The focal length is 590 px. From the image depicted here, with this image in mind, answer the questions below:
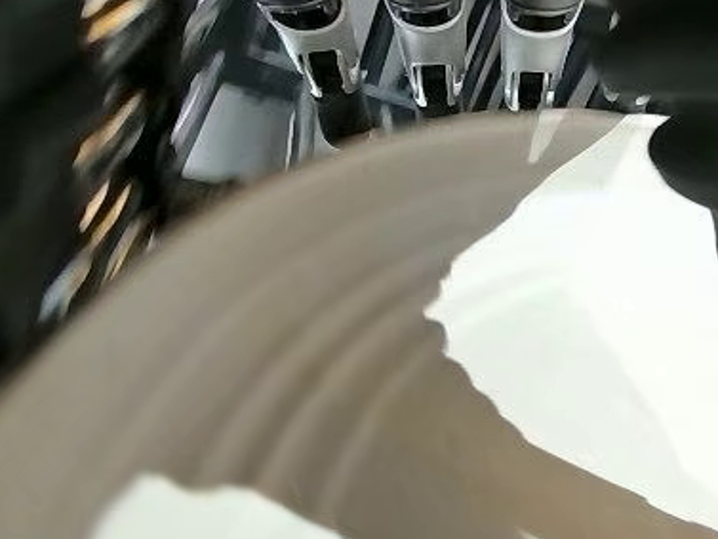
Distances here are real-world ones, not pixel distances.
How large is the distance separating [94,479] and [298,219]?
53 millimetres

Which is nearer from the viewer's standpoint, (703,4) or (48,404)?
(703,4)

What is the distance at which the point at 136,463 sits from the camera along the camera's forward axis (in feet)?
0.348

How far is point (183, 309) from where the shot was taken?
4.33 inches

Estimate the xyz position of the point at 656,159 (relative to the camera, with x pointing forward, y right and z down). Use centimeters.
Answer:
(6.5, 3.5, -1.3)

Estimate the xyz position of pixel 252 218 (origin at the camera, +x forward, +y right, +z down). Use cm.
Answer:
(11.1, -1.8, -0.9)

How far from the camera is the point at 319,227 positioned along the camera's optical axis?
117 mm

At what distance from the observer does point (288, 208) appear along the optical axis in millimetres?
113

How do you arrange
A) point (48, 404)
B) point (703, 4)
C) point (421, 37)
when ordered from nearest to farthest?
point (703, 4)
point (48, 404)
point (421, 37)

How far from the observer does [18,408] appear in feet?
0.309

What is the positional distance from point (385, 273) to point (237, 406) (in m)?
0.039

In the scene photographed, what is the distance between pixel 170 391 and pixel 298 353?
23 mm

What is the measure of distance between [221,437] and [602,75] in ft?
0.289

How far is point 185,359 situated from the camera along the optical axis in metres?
0.112

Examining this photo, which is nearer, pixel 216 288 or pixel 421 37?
pixel 216 288

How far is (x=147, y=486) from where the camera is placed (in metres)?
0.106

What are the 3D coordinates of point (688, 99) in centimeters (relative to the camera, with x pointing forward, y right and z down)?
(5.6, 3.3, -1.7)

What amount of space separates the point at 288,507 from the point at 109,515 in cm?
2.8

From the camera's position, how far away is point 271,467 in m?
0.114

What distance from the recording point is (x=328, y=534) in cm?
11.1

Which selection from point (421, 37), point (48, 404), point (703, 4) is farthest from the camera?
point (421, 37)

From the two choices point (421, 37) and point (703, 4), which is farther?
point (421, 37)

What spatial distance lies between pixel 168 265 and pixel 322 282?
0.094 feet
